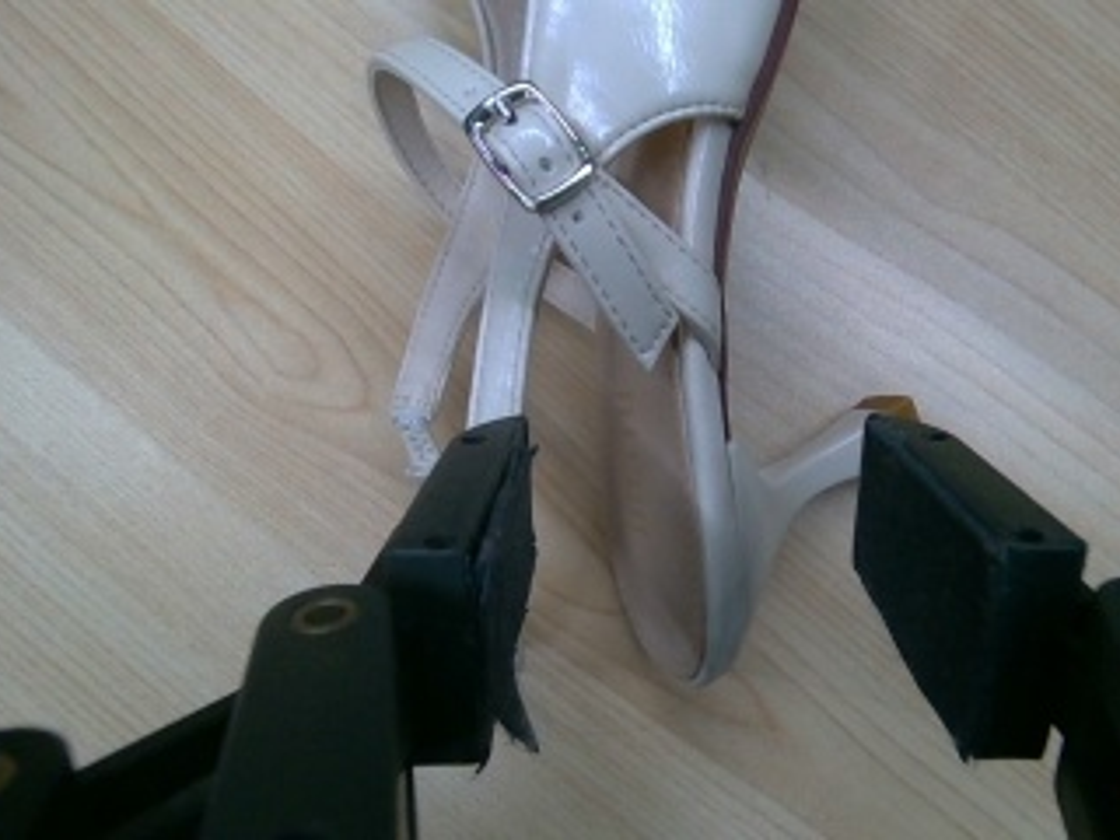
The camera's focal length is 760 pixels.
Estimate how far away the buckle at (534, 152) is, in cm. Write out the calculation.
True size ≈ 1.8 cm
Endpoints: (491, 98), (570, 197)
Size in the image = sqrt((570 - 491)^2 + (197 - 98)^2) = 127 px
Depth = focal length * true size / size in the image = 760 * 1.8 / 127 = 10.8 cm
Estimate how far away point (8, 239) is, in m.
0.175
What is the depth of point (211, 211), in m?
0.177
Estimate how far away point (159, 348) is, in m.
0.173
